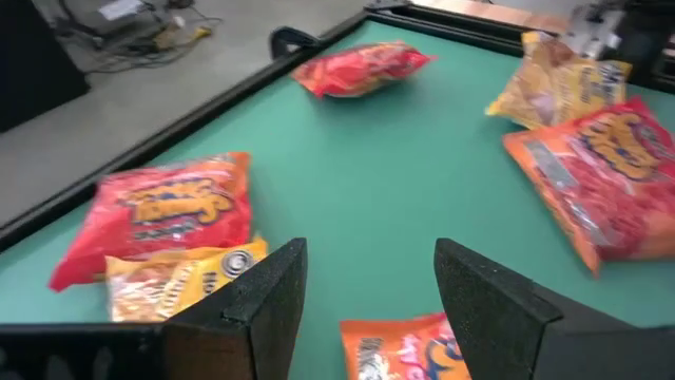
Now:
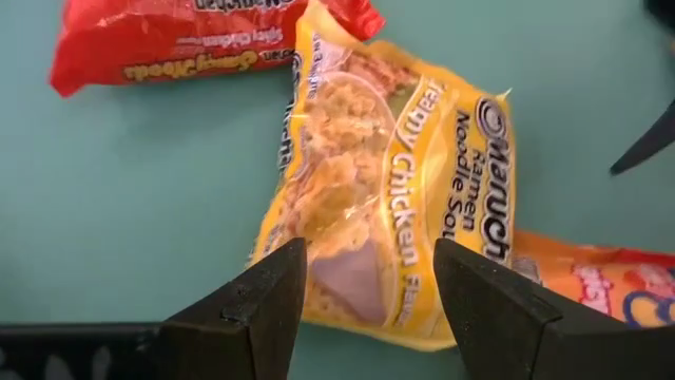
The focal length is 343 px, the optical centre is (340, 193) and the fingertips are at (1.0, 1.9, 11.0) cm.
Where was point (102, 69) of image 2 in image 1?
[81, 275]
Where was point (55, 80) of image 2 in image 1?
[52, 284]
